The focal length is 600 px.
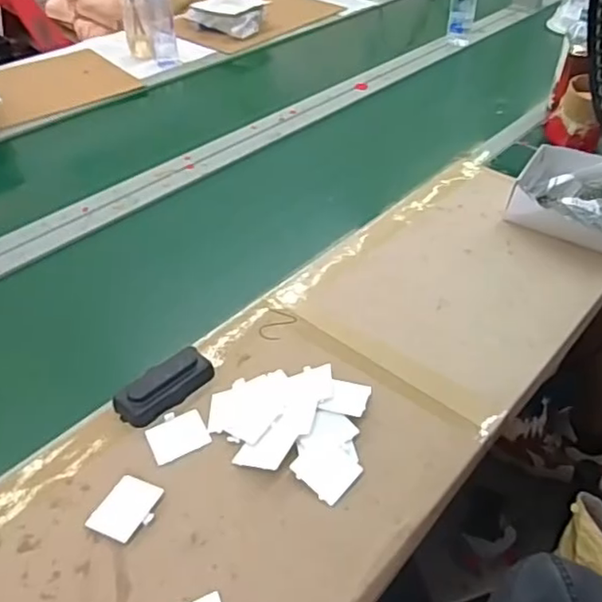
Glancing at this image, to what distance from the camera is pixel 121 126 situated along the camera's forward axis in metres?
1.370

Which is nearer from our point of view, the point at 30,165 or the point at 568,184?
the point at 568,184

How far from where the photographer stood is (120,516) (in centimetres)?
57.6

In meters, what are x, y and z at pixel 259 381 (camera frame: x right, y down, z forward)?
(-0.045, 0.088, 0.682)

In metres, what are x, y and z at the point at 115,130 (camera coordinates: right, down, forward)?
(-0.411, -0.383, 1.366)

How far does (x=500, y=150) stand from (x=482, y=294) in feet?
1.362

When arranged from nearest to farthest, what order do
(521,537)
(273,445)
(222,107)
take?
(273,445), (521,537), (222,107)

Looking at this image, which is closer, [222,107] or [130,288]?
[130,288]

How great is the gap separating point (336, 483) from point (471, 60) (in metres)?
1.318

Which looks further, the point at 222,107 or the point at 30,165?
the point at 222,107

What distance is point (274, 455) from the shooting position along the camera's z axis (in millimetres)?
608

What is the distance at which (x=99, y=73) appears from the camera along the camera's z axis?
1.416 meters

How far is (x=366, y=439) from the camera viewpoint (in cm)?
62.8

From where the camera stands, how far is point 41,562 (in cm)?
55.1

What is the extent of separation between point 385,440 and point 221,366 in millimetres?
211

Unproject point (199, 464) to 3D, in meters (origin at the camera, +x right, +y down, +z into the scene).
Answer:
(-0.099, 0.161, 0.617)

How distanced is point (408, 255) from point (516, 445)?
63.2 cm

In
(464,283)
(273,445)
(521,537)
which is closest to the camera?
(273,445)

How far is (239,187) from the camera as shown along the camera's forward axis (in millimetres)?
958

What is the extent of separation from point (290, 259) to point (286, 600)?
49.3 centimetres

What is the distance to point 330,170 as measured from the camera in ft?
3.374

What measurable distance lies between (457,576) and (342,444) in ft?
2.234

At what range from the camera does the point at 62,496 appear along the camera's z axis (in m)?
0.599
